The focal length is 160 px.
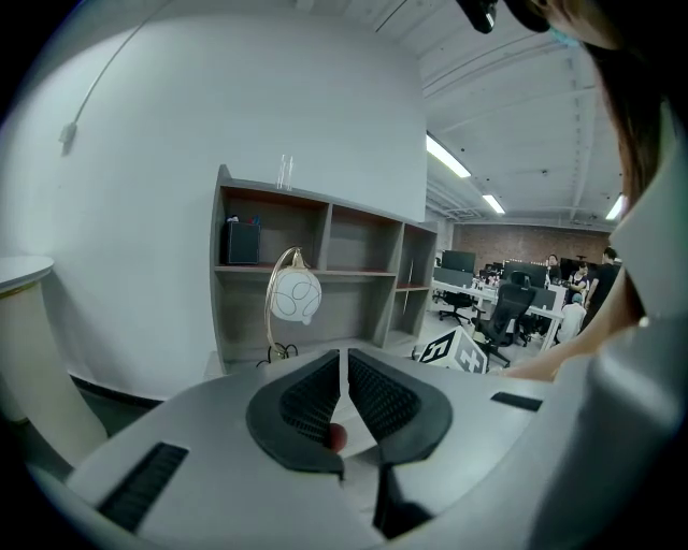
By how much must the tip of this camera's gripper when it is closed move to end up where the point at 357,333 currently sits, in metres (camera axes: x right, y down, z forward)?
(0.057, 0.223, 0.611)

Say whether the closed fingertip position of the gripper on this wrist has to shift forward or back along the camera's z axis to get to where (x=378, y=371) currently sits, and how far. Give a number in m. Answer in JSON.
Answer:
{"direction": "back", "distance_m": 0.032}

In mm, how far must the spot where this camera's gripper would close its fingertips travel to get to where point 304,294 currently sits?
229

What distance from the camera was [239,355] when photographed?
1.538ft

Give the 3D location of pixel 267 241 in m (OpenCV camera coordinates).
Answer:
(-0.241, -0.104, 0.483)

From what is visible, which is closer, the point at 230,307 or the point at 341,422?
the point at 341,422

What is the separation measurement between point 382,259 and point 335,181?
0.359 m

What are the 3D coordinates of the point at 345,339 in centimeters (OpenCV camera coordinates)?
(1.0, 29.3, 68.5)

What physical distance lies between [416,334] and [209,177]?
1075mm

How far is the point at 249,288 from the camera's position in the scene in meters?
0.486

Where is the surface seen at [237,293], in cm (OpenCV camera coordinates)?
(-34.2, 6.5, 46.7)

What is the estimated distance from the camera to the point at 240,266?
0.356 meters

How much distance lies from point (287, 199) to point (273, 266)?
0.192m

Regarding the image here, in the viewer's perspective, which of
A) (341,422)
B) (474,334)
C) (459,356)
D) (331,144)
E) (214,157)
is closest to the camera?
(459,356)

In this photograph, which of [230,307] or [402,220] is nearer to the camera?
[230,307]

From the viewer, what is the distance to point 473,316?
2862mm

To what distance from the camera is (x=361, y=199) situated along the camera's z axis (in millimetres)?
621

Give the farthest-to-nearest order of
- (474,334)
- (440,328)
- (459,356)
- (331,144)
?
(440,328) → (474,334) → (331,144) → (459,356)

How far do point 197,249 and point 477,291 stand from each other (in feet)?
9.467

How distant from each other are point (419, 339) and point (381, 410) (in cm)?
78.3

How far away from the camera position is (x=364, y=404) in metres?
0.086

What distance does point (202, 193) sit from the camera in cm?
38.5

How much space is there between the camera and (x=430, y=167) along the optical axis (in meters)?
2.368

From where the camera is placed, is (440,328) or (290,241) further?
(440,328)

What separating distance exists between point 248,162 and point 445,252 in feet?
9.753

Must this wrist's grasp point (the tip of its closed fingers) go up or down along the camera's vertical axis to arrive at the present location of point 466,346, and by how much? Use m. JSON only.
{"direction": "down", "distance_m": 0.028}

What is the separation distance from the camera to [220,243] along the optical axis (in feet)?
1.201
